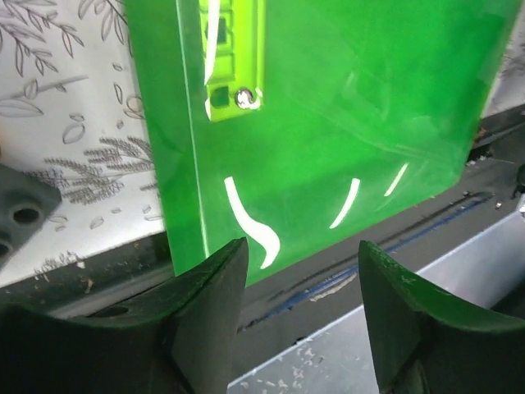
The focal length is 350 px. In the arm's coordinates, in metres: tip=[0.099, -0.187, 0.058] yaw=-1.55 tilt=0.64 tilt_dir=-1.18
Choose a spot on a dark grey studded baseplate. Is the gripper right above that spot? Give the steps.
Dark grey studded baseplate: at (6, 201)
Going straight down, the gripper lands at: (247, 188)
Offset right in the picture ≈ -0.089 m
Offset up in the picture ≈ 0.034 m (measured in the arm's xy plane; from this camera angle, the point appears below the landing spot)
Picture right, in the arm's axes = (cos(yaw), sin(yaw)) = (cos(-1.55), sin(-1.55)) = (0.021, -1.000)
Picture up, in the arm's axes = (-sin(yaw), cos(yaw)) = (1.000, 0.021)
Move = offset right · picture right + offset up · picture up = -0.089 · (0.021, -1.000) + 0.034 · (1.000, 0.021) = (0.032, 0.090) m
New position = tip + move = (0.099, -0.187) + (0.032, 0.090) = (0.131, -0.097) m
Distance to move = √(0.032² + 0.090²) = 0.096 m
Lined up (within 0.02 m)? 0.096 ≥ 0.02, so no
